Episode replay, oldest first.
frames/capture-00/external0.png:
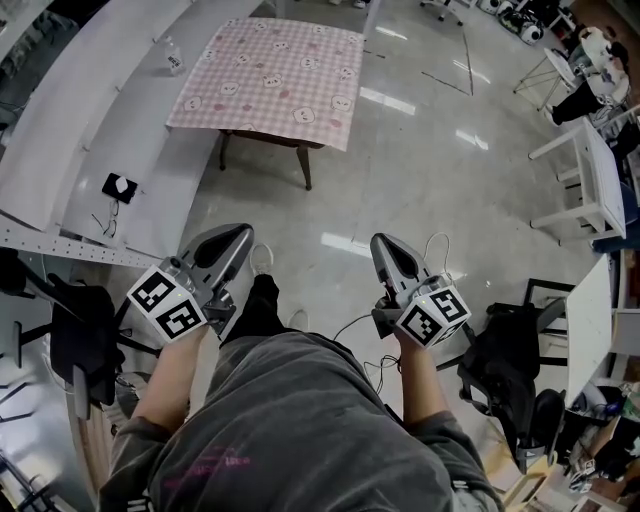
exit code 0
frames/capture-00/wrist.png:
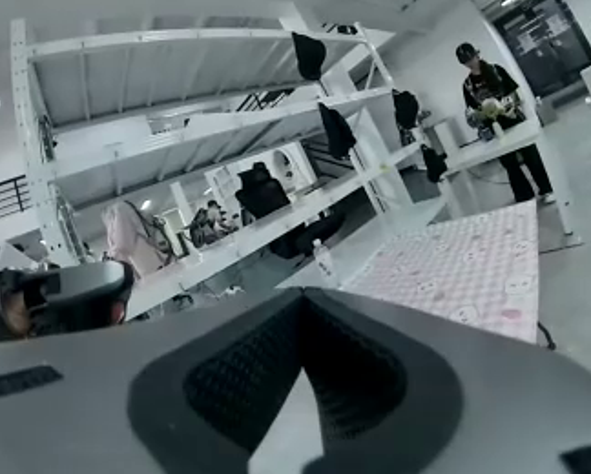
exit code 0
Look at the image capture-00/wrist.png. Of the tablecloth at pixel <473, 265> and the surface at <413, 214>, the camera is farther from the surface at <413, 214>.
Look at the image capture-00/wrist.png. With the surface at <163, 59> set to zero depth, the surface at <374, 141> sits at 1.10 meters.
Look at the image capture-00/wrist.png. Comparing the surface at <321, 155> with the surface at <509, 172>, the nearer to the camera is the surface at <509, 172>.
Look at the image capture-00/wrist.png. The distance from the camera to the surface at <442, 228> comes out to 1.14 meters.
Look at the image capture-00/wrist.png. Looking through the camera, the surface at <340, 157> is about 1.19 meters away.
